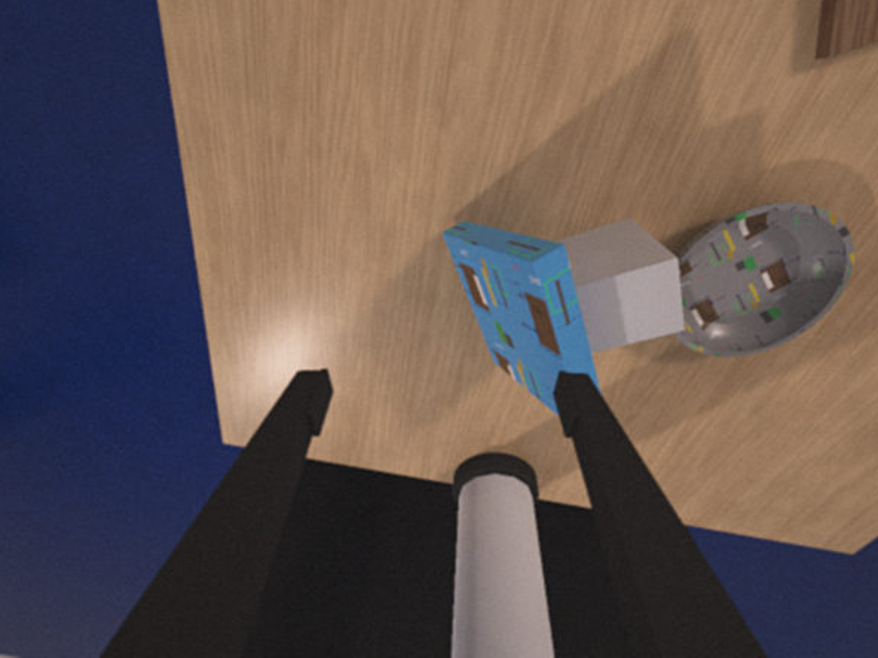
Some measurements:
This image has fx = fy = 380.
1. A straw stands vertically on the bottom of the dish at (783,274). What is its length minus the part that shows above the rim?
1.8 centimetres.
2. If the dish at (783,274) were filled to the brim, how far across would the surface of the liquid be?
10.8 centimetres.
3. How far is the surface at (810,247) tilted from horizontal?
38°.
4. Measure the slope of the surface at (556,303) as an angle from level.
30°.
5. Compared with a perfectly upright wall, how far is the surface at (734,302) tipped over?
90°.
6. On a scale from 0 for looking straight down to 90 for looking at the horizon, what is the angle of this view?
34°.
